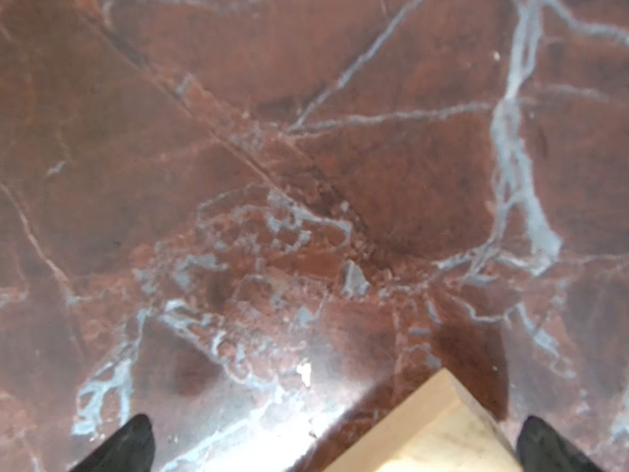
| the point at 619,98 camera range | 8.4 cm |
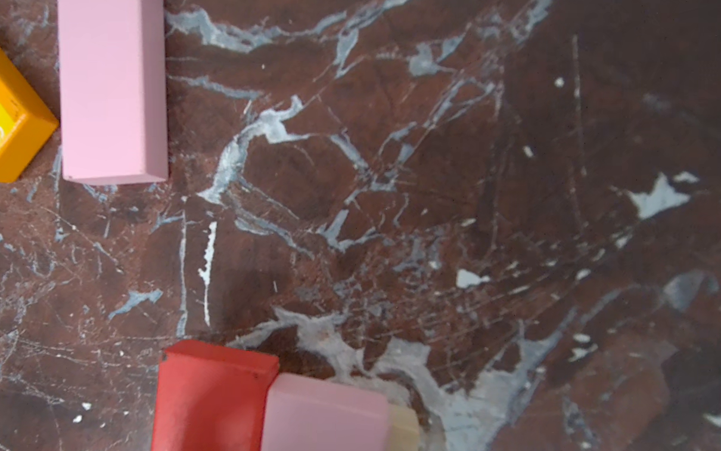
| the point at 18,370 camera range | 12.7 cm |
